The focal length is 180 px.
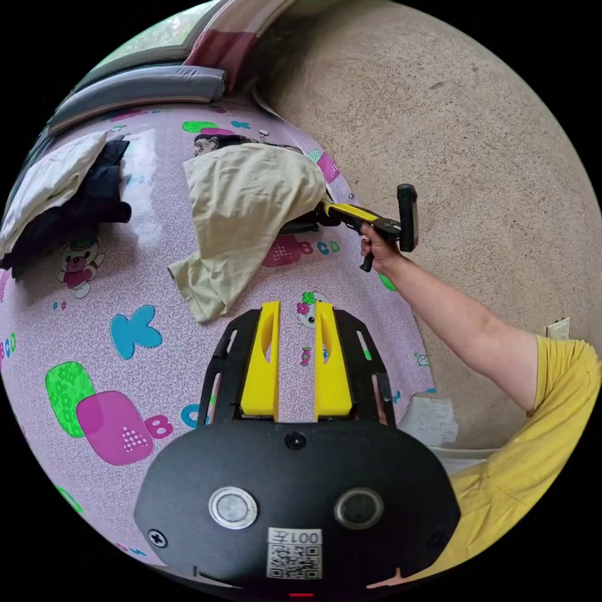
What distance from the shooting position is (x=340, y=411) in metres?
0.06

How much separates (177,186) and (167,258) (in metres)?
0.21

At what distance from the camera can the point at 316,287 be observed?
1.438 feet

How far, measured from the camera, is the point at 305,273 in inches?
17.06

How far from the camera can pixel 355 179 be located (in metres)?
0.64

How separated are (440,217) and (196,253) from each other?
0.74 meters

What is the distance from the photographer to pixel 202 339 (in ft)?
0.87

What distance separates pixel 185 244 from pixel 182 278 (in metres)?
0.07

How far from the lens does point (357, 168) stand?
61.2 centimetres

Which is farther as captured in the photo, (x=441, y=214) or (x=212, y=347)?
(x=441, y=214)

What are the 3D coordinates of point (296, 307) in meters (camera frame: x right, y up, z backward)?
(-0.019, -0.002, -0.387)

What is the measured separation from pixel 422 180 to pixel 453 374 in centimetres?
79.0

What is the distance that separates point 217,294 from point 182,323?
0.272ft

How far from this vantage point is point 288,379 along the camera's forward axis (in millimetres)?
330

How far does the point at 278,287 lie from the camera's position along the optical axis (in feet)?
1.23

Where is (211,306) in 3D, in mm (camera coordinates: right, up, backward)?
(-167, -1, -287)

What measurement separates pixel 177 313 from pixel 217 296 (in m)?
0.08

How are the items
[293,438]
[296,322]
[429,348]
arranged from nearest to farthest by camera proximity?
[293,438]
[296,322]
[429,348]

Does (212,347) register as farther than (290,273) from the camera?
No

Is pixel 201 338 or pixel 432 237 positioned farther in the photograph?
pixel 432 237

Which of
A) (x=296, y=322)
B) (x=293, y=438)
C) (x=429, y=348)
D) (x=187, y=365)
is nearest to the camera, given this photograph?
(x=293, y=438)

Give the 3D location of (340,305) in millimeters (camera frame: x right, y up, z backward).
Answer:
(96, 4, -462)

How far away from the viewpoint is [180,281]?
265mm
